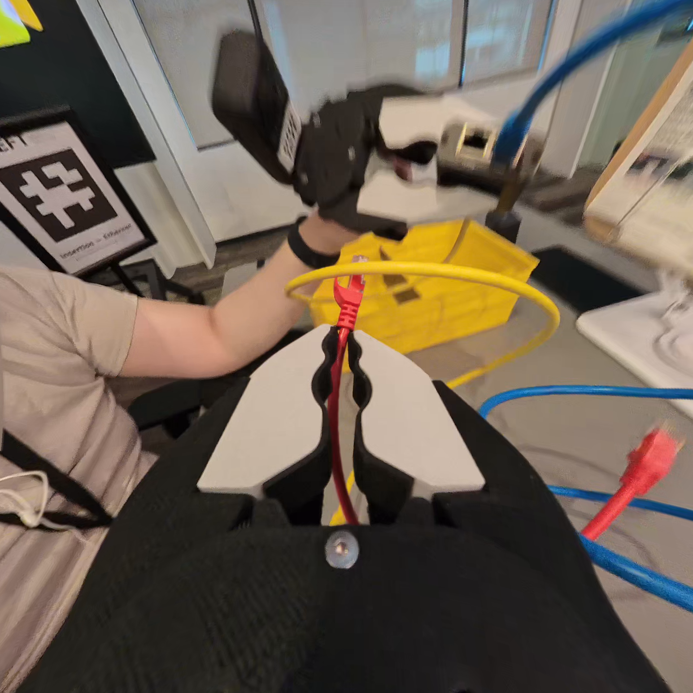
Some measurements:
Q1. What's the camera's distance to the switch seen at <476, 144>? I need it in mm.
A1. About 162 mm.

Q2. What's the camera's distance to the yellow bin seen at <458, 309>? I need it in mm.
A2. About 391 mm.

Q3. What's the camera's distance to the point at <492, 273>? I need it in mm.
A3. About 138 mm.

Q4. What's the camera's distance to the point at <149, 300>? I need it in mm.
A4. About 393 mm.

